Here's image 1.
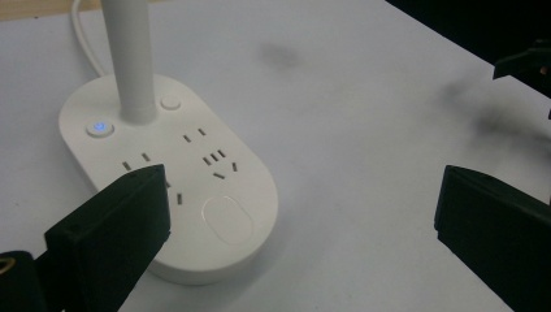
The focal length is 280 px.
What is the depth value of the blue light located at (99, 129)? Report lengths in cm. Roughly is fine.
About 19 centimetres.
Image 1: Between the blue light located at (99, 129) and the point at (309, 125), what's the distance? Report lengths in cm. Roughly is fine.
About 19 centimetres.
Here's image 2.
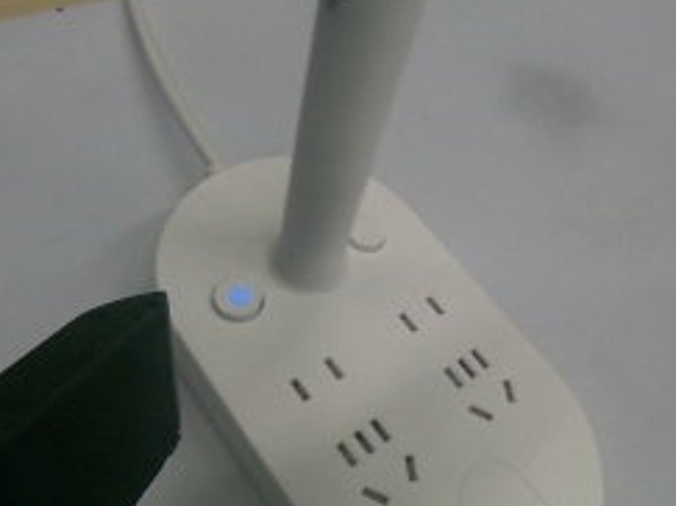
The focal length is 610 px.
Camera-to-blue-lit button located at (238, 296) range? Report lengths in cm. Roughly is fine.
About 20 centimetres.
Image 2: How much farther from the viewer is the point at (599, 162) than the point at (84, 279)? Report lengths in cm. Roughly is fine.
About 9 centimetres.
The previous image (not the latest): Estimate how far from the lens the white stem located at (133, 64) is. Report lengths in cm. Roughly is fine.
About 16 centimetres.
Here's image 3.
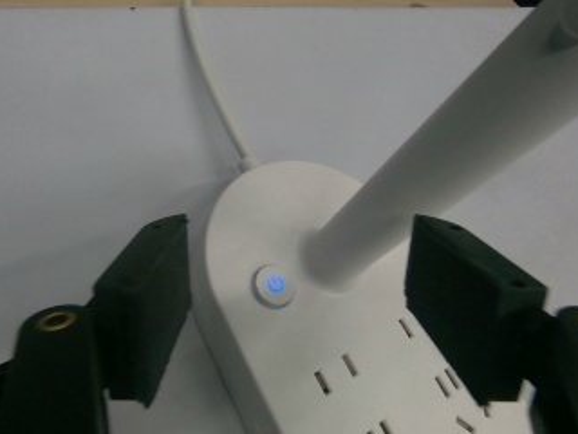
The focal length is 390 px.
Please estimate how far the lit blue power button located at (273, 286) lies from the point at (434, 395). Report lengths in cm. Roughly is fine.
About 7 centimetres.
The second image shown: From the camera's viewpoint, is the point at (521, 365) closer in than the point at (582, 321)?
Yes.
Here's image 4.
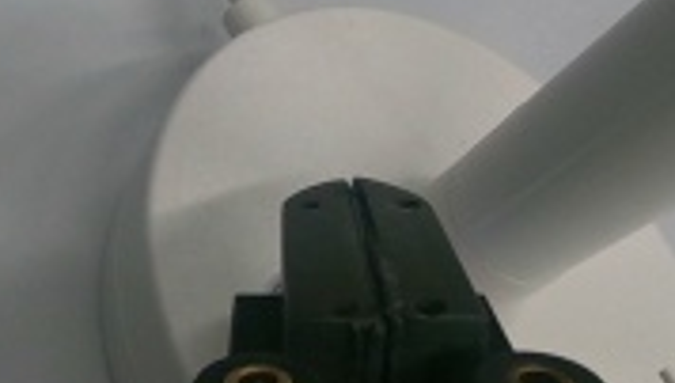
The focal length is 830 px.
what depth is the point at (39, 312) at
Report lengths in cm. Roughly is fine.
About 13 centimetres.
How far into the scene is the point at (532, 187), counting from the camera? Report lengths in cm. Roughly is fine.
About 10 centimetres.
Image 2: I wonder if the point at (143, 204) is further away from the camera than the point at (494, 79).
No.
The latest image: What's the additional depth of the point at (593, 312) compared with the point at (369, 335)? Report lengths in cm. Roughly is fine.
About 7 centimetres.
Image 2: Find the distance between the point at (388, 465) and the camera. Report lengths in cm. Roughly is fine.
About 18 centimetres.
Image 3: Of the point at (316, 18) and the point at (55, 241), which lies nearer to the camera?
The point at (55, 241).
